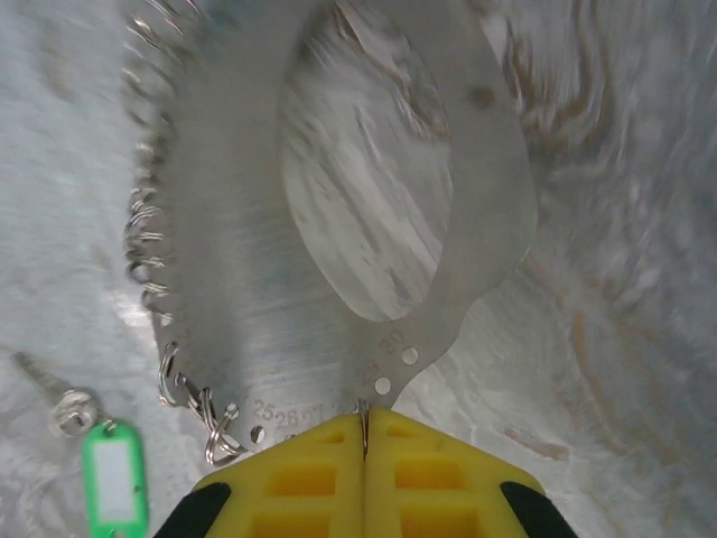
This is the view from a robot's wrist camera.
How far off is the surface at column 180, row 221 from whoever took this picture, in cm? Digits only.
16.5
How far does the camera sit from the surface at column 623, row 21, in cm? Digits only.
15.9
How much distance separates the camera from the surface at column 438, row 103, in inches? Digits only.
6.4
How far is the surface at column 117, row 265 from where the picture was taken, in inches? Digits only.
6.6
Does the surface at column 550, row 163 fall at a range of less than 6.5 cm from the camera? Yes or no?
no
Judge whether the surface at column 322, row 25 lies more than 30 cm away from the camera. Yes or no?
no
